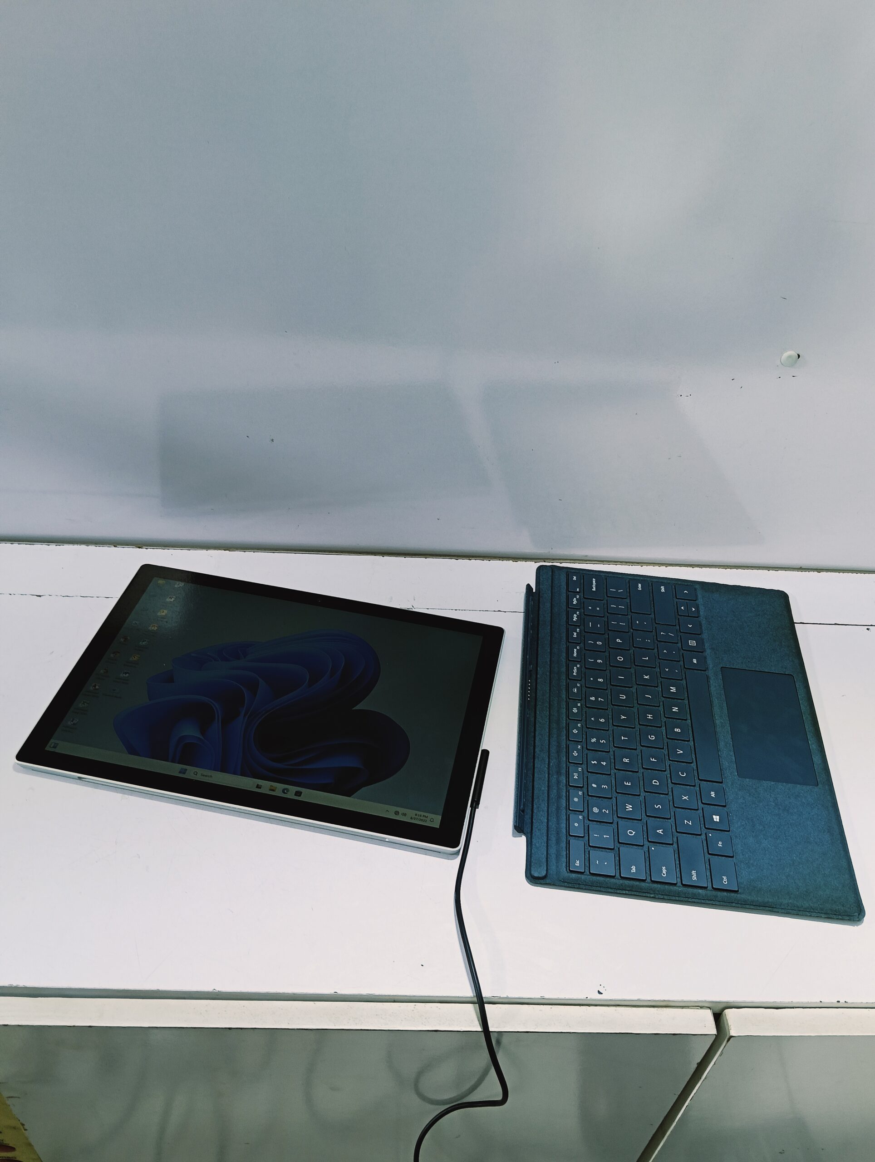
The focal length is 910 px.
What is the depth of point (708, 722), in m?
0.65
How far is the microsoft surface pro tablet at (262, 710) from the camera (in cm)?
64.0
